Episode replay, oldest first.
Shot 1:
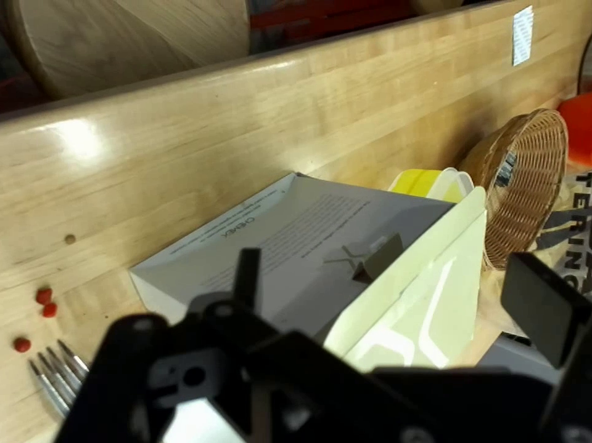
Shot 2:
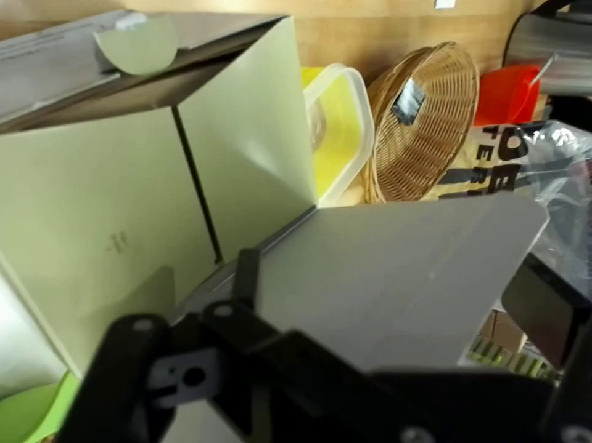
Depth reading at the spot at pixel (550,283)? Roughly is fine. About 134 millimetres.
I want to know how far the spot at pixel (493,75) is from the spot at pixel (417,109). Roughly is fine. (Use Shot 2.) roughly 345 millimetres
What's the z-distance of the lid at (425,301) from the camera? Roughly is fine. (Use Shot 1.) The lid at (425,301) sits about 240 millimetres away.
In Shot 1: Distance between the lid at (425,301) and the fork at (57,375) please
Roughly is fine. roughly 223 millimetres
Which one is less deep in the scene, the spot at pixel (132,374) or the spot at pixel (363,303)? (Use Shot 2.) Going with the spot at pixel (132,374).
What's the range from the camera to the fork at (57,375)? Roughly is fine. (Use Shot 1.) 278 millimetres.
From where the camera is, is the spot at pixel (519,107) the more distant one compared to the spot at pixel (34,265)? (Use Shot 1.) yes
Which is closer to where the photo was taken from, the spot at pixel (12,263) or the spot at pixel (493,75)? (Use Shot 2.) The spot at pixel (12,263) is nearer.
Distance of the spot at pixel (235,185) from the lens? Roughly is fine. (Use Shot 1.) About 343 millimetres from the camera.
